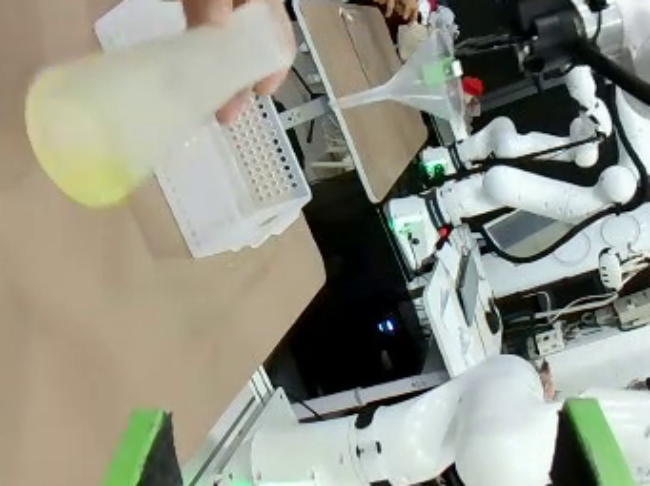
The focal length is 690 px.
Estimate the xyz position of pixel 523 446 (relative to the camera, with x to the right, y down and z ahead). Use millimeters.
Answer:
(221, 231, 733)

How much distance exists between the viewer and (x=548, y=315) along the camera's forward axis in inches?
159.01

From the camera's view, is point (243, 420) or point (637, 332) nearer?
point (243, 420)

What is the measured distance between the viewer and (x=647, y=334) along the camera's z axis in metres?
4.209

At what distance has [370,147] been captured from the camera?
1.946 m

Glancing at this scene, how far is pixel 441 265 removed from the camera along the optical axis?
2.066 meters

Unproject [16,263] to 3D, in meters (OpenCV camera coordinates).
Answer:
(-0.229, 0.016, 0.478)

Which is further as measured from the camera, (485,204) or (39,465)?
(485,204)

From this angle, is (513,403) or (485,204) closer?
(513,403)

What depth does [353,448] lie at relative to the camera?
2.784 feet

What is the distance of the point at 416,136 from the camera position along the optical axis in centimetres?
254.0

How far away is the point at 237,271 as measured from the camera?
78.5 centimetres

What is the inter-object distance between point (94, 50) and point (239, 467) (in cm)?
54.7

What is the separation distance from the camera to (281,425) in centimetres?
96.3

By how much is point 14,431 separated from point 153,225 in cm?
28.2

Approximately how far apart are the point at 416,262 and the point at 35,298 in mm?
1519

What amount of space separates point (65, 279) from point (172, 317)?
0.139 metres

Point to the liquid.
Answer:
(77,151)
